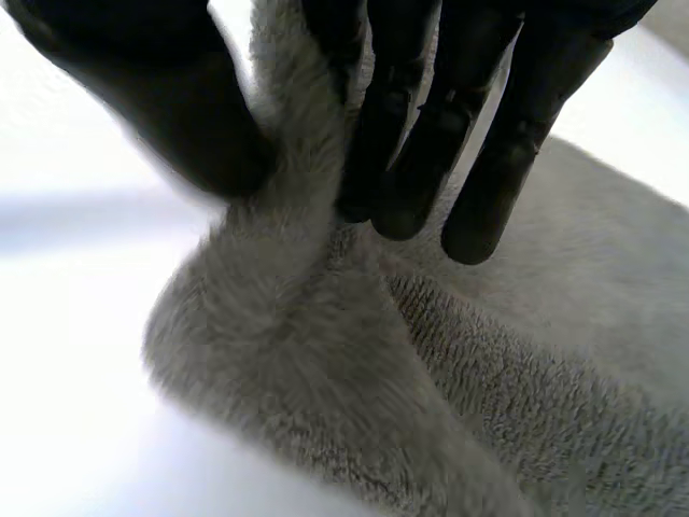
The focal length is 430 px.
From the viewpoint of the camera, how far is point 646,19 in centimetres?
68.1

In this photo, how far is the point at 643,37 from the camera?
640 mm

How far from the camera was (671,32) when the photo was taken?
652 millimetres
